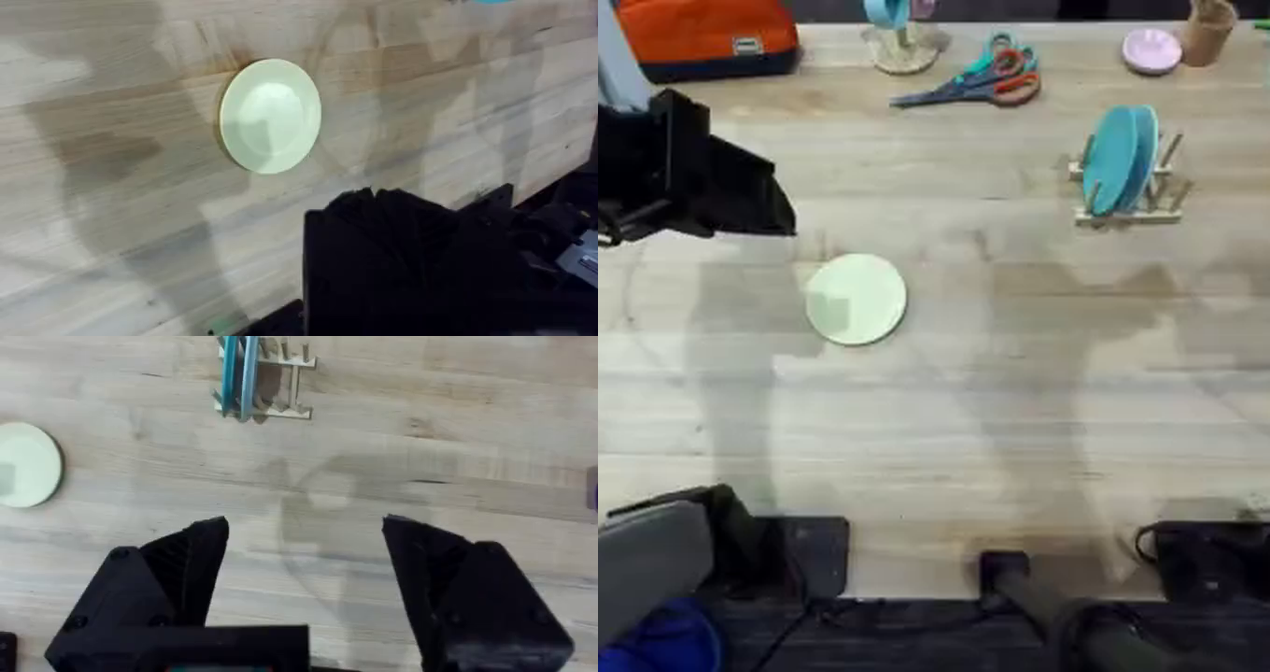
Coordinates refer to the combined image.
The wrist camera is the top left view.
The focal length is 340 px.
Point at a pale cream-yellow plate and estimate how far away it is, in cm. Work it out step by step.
Pixel: (271, 116)
Opposite edges: (259, 173), (278, 58)
Apparent size = √((278 - 259)² + (173 - 58)²) = 117 px
Physical size ≈ 11.7 cm
Distance = focal length × physical size / apparent size = 340 × 11.7 / 117 = 34.0 cm
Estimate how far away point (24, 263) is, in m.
0.265
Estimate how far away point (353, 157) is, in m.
0.427
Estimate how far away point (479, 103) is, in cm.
54.8
